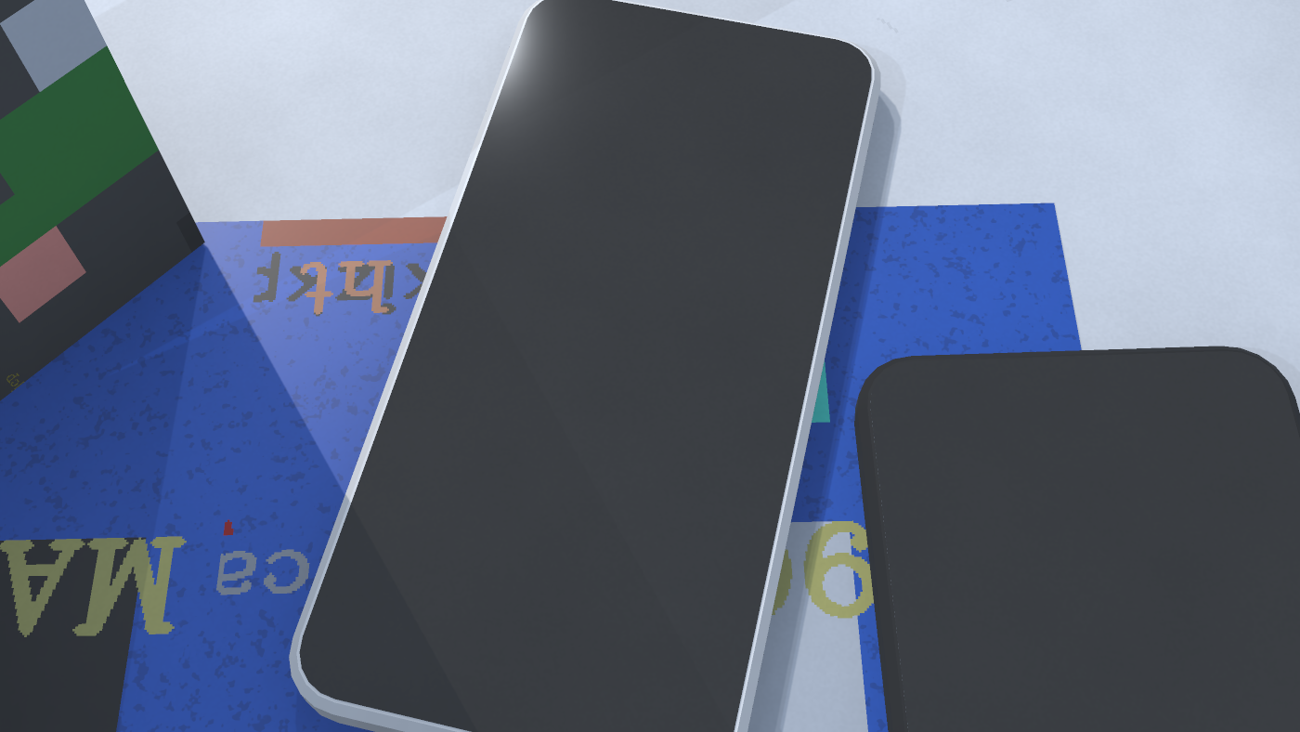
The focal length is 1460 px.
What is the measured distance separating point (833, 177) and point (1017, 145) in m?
0.04

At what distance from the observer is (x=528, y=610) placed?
23.1cm

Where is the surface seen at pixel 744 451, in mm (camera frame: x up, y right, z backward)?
(-14, 16, -244)

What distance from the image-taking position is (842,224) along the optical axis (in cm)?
26.6

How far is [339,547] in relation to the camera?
0.24 m

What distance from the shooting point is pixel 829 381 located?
0.852 feet

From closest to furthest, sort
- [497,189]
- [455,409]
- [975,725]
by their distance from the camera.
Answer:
[975,725] → [455,409] → [497,189]

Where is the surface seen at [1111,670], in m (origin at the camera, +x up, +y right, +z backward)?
(-0.047, 0.071, -0.226)

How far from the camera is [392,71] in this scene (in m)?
0.29

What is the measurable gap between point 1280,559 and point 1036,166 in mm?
88

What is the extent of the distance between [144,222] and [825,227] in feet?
0.40

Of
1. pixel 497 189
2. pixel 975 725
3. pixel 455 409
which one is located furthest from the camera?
pixel 497 189

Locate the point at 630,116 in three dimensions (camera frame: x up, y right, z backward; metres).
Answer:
(0.047, -0.004, -0.278)

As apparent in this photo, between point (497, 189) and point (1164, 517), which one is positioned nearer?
point (1164, 517)

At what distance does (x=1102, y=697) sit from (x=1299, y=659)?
32 mm

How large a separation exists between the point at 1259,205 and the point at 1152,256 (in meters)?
0.03

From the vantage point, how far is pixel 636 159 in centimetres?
27.3

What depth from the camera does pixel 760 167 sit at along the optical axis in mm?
272

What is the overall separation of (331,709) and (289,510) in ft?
0.13

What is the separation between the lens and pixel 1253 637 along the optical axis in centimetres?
22.8

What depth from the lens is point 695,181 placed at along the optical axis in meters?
0.27
